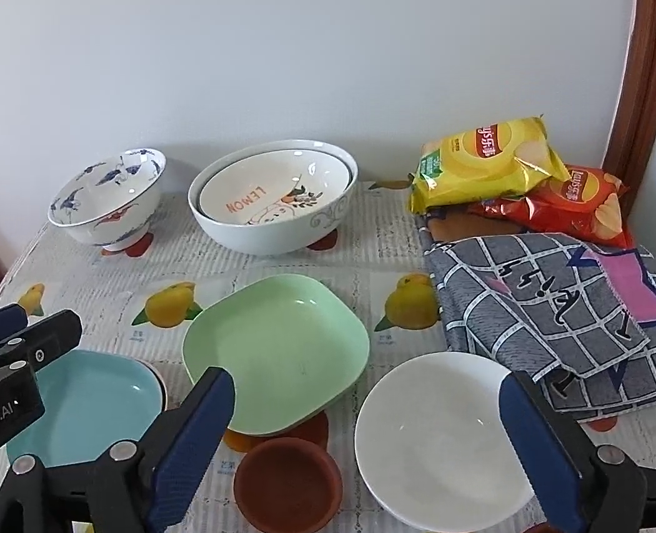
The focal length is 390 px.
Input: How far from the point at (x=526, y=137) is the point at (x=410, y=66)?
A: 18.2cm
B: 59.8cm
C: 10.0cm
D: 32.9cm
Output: A
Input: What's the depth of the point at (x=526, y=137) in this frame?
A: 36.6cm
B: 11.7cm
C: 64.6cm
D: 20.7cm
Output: A
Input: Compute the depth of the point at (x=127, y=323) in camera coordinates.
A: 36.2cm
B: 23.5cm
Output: A
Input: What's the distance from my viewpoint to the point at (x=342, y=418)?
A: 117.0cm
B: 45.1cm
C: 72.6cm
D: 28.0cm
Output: D
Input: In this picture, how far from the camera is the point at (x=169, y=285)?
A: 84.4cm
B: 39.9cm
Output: B
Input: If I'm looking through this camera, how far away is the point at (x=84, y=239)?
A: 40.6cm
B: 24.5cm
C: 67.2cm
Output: A
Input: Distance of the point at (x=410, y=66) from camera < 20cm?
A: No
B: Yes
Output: A
